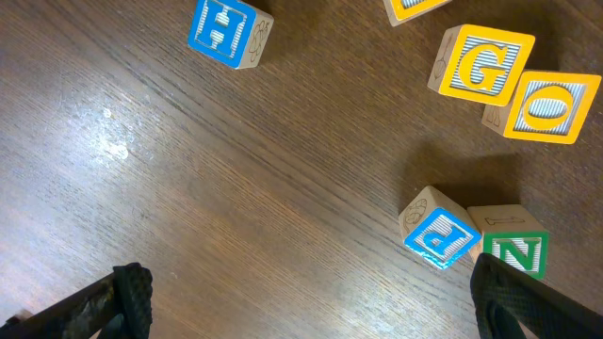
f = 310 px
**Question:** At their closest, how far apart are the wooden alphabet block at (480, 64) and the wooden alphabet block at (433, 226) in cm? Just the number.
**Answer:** 5.5

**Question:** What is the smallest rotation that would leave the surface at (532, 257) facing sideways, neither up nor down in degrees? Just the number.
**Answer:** 84

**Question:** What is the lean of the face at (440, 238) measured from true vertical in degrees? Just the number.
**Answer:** 87

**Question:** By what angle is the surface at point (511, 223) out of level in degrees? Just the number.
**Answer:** 84

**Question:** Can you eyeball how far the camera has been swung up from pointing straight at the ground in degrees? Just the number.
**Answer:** 23

